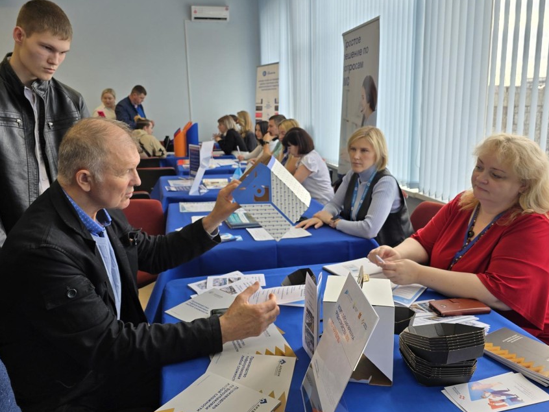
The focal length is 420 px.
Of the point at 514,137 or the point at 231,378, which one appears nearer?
the point at 231,378

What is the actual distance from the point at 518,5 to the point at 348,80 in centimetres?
225

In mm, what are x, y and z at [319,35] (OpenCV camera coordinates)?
(600, -2271, 5566)

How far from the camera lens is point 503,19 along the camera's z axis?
2.48 m

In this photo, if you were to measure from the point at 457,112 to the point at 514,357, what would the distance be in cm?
230

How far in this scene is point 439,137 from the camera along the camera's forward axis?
3.19m

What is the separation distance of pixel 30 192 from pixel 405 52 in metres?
3.09

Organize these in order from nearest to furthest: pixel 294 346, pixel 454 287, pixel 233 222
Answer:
pixel 294 346
pixel 454 287
pixel 233 222

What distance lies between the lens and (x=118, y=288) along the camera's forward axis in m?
1.36

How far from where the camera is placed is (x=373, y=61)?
12.7 ft

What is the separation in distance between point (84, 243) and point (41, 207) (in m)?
0.15

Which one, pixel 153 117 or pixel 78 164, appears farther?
pixel 153 117

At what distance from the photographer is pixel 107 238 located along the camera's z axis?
1.37 m

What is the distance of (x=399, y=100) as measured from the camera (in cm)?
378

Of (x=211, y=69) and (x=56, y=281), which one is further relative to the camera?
(x=211, y=69)

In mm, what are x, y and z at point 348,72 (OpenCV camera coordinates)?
(789, -1426, 4487)

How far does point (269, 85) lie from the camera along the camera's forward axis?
25.4 ft

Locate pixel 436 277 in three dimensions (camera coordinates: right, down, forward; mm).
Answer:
(548, 241, 1426)

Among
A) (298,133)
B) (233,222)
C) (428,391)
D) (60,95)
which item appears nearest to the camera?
(428,391)

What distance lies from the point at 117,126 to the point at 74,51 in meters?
7.94

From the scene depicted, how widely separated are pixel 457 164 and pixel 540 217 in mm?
1708

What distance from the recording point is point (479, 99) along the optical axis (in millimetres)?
2731

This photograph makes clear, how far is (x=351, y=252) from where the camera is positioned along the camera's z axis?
2.21 m
